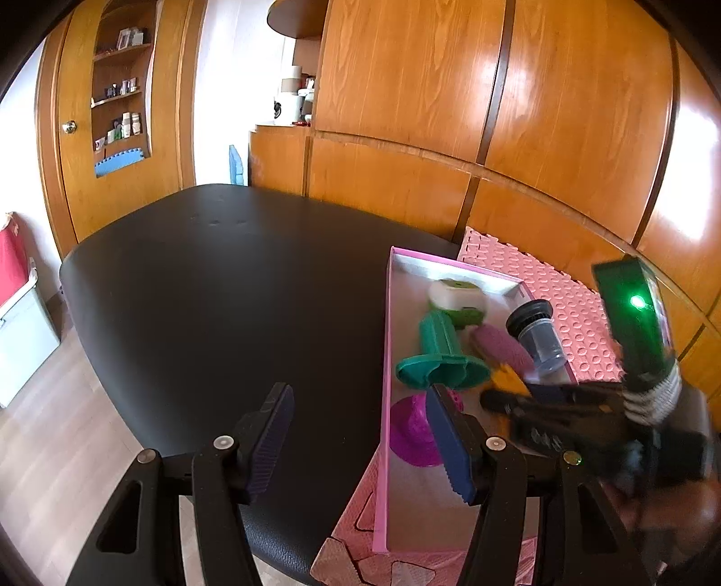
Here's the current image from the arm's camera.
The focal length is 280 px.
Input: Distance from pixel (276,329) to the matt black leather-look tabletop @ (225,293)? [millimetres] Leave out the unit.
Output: 98
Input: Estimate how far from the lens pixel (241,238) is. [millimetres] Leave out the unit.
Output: 430
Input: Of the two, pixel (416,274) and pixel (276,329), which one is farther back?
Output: pixel (416,274)
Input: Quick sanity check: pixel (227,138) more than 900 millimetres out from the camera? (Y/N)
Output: Y
